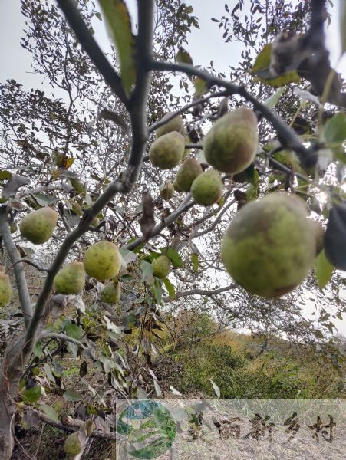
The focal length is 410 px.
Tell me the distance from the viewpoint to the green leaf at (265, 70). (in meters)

0.407

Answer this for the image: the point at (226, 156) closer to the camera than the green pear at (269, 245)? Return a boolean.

False

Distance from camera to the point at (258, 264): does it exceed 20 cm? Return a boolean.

True

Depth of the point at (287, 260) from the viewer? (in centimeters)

30.2

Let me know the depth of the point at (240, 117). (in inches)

15.1

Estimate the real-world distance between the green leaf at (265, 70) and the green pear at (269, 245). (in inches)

8.0

